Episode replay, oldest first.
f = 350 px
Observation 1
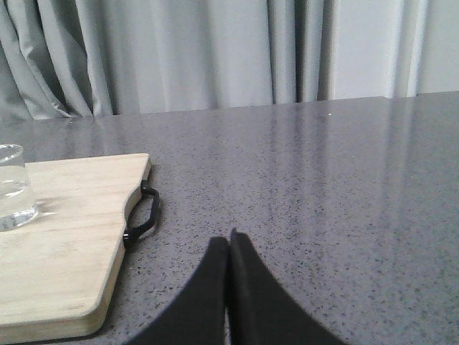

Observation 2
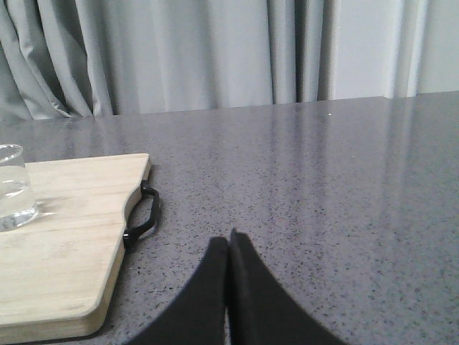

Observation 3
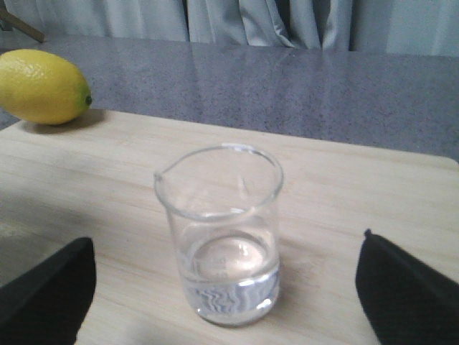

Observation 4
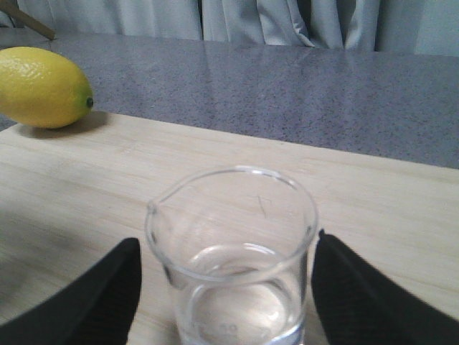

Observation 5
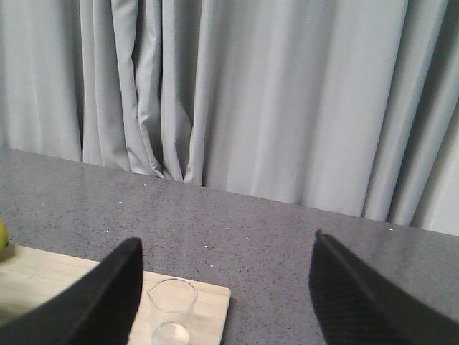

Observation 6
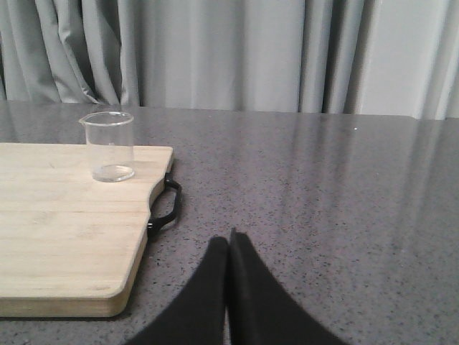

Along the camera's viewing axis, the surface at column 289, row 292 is 0.239 metres out.
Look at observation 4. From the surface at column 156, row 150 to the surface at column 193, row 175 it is 0.044 metres.
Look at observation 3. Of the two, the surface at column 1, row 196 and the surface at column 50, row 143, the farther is the surface at column 50, row 143.
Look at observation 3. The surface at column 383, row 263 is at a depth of 0.102 metres.
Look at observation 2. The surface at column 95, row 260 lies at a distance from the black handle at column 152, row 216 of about 0.076 metres.
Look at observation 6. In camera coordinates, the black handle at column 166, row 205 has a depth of 0.348 metres.
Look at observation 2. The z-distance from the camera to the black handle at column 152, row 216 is 0.314 metres.
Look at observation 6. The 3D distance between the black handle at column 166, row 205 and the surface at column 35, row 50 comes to 0.571 metres.
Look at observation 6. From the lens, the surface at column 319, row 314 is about 0.221 metres away.
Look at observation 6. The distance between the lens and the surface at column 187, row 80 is 0.750 metres.
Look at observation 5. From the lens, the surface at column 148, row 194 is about 0.709 metres away.
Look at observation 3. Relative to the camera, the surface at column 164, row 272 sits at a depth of 0.169 metres.
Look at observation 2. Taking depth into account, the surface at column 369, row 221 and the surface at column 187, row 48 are 0.538 metres apart.
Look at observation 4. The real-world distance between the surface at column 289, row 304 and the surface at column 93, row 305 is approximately 0.055 metres.
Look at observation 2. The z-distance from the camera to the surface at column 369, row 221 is 0.306 metres.
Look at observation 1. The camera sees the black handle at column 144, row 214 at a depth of 0.341 metres.
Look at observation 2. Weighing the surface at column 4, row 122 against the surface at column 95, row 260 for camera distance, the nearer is the surface at column 95, row 260.
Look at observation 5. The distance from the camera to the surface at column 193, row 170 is 0.759 metres.
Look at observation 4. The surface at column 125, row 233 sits 0.182 metres from the camera.
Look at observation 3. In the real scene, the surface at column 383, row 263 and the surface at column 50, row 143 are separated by 0.274 metres, point to point.
